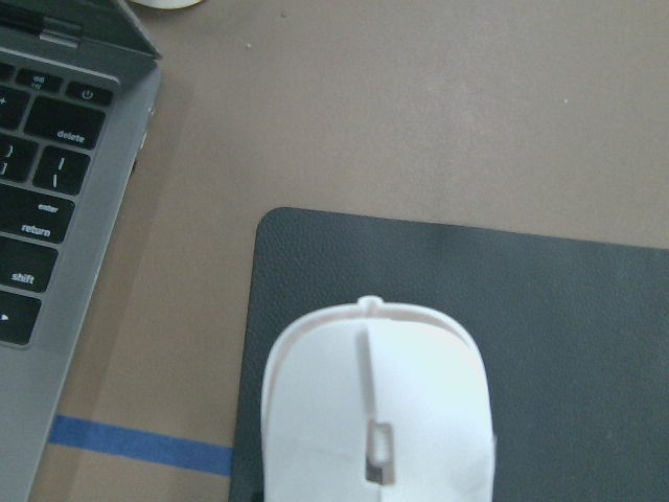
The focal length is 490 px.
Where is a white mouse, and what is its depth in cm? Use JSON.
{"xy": [374, 413], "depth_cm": 15.5}
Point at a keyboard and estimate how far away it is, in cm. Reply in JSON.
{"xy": [52, 114], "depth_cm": 17.9}
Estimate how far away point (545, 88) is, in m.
0.223
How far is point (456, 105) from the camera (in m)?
0.215
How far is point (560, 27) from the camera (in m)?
0.230
